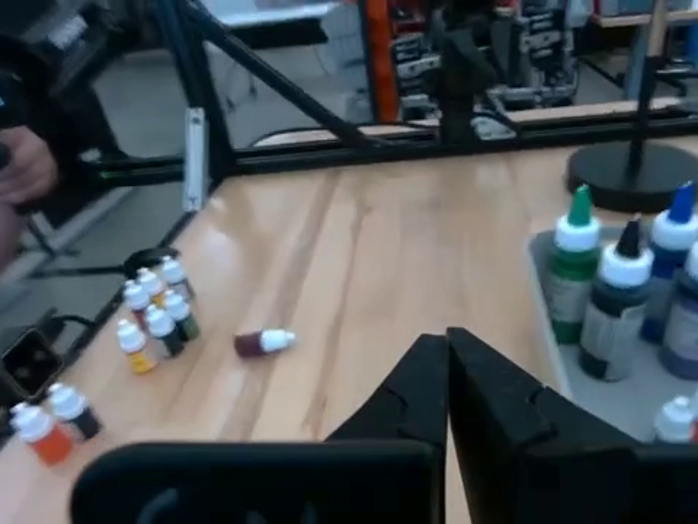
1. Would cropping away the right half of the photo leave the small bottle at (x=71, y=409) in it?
yes
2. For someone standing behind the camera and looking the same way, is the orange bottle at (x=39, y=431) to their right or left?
left
